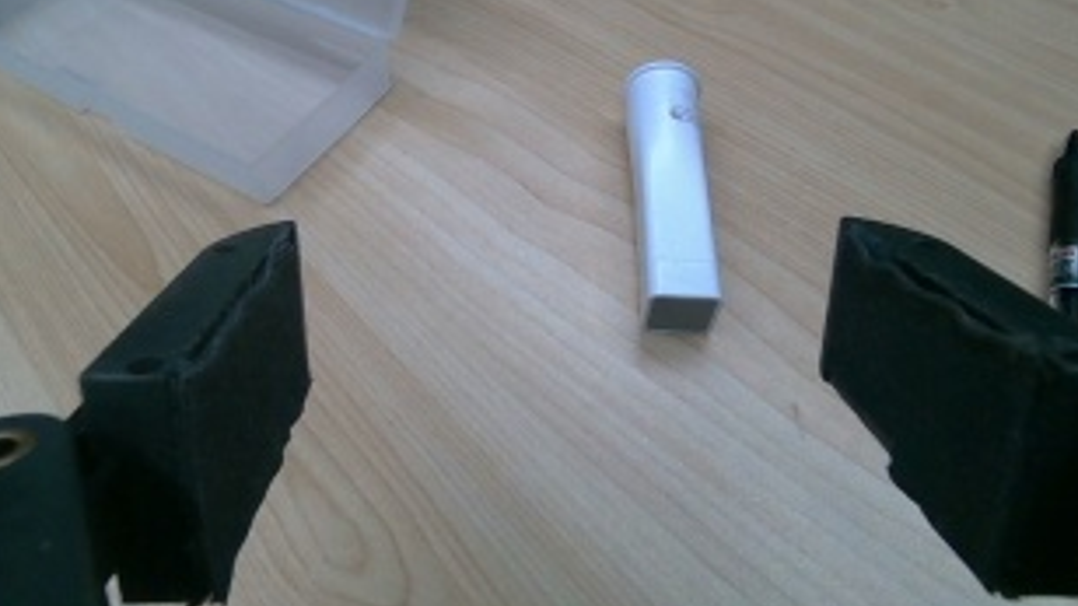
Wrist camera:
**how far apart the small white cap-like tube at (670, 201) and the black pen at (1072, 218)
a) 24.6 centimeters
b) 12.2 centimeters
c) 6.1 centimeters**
b

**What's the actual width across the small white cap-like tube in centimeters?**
2.1 centimeters

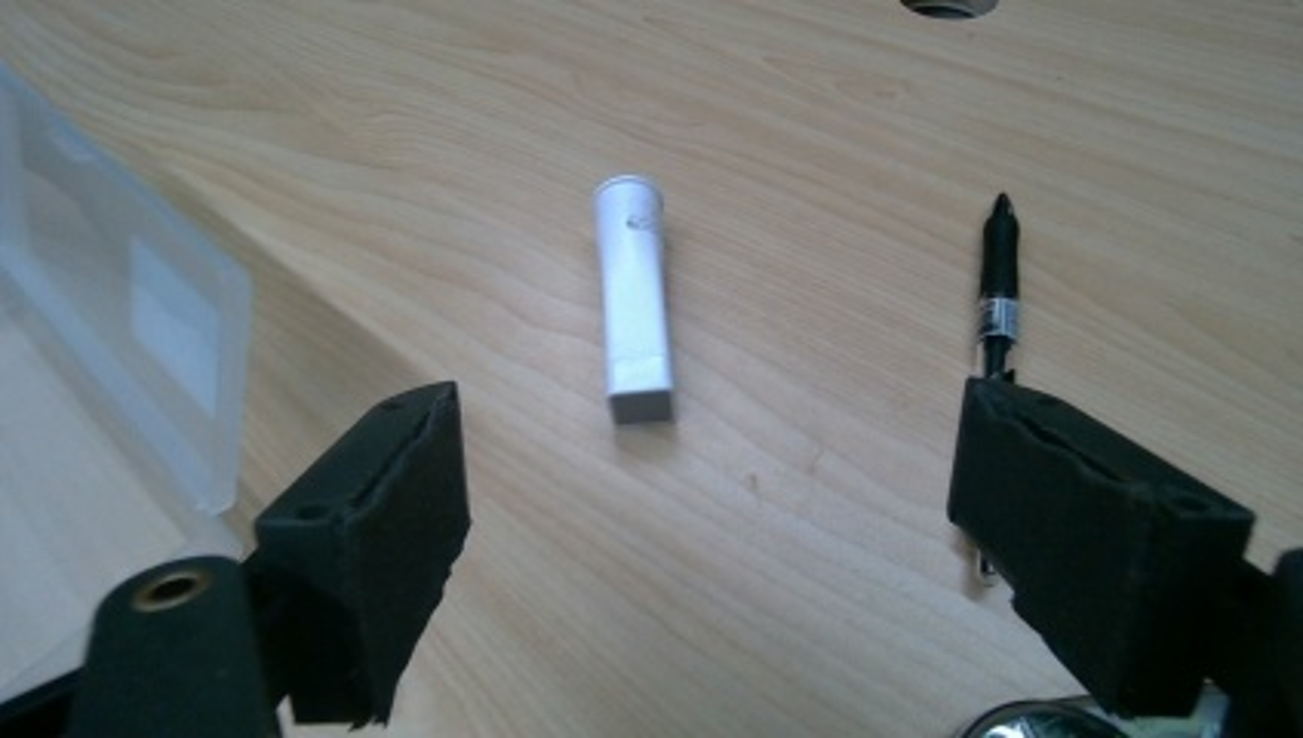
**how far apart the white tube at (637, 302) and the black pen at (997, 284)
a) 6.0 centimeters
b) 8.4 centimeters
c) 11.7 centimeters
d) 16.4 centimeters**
c

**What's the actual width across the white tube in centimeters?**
1.9 centimeters

